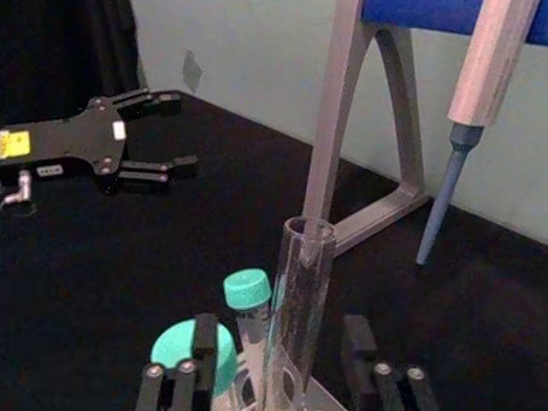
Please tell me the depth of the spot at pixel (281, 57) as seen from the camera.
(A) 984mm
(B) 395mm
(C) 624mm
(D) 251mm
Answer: (C)
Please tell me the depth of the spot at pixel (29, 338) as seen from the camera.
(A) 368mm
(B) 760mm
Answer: (A)
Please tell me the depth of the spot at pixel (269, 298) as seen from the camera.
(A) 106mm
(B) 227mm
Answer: (B)
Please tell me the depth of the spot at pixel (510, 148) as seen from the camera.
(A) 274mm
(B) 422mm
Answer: (B)
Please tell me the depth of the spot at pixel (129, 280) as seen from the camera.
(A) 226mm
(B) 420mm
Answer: (B)
